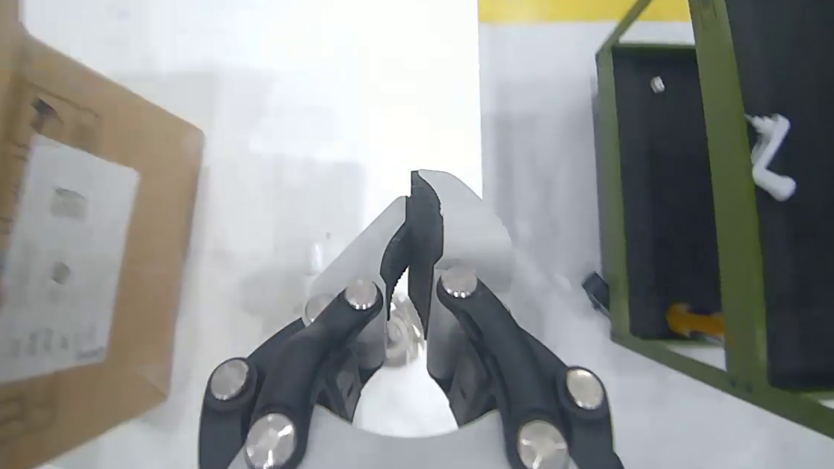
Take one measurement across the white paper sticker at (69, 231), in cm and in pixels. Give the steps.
Actual size ≈ 12.7 cm
Opposite edges: (43, 374), (84, 152)
Size in pixels = √((84 − 43)² + (374 − 152)²) = 226 px
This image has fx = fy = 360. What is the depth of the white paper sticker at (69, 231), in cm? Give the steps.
Distance = focal length × actual size / size in pixels = 360 × 12.7 / 226 = 20.2 cm
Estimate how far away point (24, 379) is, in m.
0.174
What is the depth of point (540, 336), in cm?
84.6
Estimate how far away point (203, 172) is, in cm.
31.7
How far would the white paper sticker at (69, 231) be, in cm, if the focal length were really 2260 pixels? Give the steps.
Distance = focal length × actual size / size in pixels = 2260 × 12.7 / 226 = 127.0 cm
